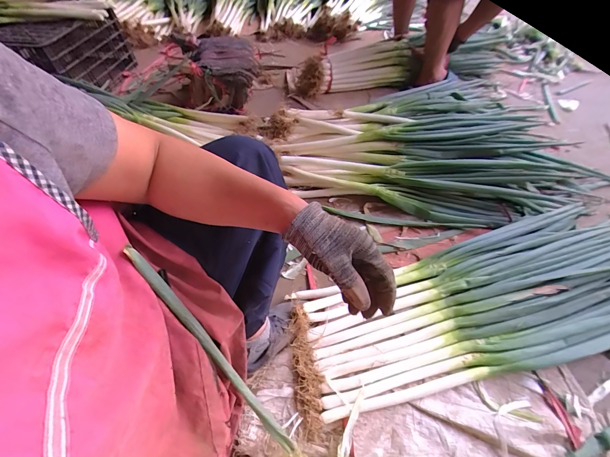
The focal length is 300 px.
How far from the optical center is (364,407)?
0.58 metres

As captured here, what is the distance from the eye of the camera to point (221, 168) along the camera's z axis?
1.117ft

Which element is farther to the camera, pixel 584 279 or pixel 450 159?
pixel 450 159

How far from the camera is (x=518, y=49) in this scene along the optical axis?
1452mm

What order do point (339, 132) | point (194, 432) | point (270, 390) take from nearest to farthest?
point (194, 432), point (270, 390), point (339, 132)

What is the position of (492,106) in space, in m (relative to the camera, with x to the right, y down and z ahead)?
(0.637, -0.415, 1.011)

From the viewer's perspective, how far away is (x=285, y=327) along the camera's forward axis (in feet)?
2.02

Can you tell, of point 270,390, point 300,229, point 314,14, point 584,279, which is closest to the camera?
point 300,229

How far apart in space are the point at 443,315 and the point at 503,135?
57.3 cm

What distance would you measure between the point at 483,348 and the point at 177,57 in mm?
1794

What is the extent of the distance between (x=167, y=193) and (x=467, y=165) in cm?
82.5

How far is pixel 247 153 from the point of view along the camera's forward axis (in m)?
0.41

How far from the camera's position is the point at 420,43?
49.87 inches

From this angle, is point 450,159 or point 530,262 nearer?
point 530,262

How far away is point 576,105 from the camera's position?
1.19 meters

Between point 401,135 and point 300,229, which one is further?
point 401,135

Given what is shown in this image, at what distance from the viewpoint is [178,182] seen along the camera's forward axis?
13.09 inches

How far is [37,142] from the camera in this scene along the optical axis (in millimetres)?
200

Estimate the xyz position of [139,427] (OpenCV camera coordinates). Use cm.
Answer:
(-15.4, 18.6, 27.7)

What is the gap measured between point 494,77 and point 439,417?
4.523 ft

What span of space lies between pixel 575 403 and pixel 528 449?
0.14 m

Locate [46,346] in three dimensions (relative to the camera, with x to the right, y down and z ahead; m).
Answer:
(-0.168, 0.076, 0.193)

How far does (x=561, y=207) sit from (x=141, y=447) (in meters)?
1.06
